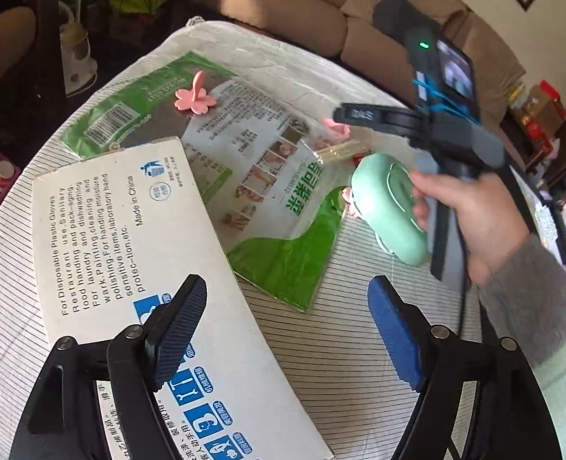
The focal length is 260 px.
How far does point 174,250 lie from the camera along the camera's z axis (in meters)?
0.152

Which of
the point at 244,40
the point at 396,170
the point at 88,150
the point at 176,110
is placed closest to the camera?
the point at 88,150

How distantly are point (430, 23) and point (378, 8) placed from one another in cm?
27.9

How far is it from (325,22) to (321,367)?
991 millimetres

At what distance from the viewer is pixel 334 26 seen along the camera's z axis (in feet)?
2.369

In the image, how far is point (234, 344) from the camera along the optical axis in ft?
0.464

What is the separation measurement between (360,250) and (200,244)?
154 millimetres

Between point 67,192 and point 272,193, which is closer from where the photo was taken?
point 67,192

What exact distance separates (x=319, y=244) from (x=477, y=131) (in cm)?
15.7

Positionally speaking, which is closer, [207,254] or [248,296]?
[207,254]

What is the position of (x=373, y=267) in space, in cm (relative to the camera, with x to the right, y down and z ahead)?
(8.8, 3.7, 24.5)

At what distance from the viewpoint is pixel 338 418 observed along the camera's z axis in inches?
6.44

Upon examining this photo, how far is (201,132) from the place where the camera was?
22.7cm

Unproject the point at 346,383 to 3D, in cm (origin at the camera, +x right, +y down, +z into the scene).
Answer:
(4.9, 12.3, 18.1)

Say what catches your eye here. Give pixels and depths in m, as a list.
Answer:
- white glove box (152, 296): 0.135 m
- striped tablecloth (347, 352): 0.195 m
- mint green case (390, 213): 0.234 m

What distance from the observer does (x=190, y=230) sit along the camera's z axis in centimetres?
16.2

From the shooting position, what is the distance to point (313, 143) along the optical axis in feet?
0.899

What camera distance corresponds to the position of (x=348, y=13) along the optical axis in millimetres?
916
